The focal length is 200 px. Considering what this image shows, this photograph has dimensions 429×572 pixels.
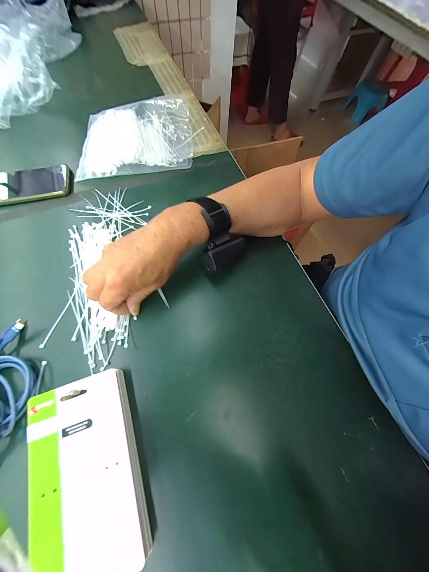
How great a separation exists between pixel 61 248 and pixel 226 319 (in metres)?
0.297

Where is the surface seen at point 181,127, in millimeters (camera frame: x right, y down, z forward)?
(-74, -351, 436)

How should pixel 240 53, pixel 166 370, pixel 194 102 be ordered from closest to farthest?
pixel 166 370, pixel 194 102, pixel 240 53

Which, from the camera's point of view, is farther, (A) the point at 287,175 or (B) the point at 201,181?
(B) the point at 201,181

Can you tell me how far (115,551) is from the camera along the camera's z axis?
183 mm

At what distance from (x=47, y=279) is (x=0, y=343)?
102 millimetres

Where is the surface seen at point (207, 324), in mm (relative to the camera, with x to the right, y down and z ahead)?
(-10, 56, 288)

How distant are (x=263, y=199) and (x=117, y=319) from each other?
268 millimetres

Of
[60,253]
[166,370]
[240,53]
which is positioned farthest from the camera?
[240,53]

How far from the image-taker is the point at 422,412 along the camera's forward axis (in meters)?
0.182

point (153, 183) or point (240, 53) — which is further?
point (240, 53)

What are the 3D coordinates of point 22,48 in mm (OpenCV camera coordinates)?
(-414, -511, 424)

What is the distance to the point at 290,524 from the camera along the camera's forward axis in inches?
8.34

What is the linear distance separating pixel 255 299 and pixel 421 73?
2549mm

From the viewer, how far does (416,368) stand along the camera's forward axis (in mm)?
187

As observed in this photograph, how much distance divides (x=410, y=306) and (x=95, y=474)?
35.4 centimetres

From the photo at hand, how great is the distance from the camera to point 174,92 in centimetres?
51.4

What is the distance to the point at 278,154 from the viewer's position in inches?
34.75

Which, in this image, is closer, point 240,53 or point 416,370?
point 416,370

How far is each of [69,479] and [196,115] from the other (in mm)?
666

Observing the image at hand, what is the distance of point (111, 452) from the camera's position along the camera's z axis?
0.216 m

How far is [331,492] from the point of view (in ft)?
0.723

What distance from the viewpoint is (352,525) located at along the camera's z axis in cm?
21.4
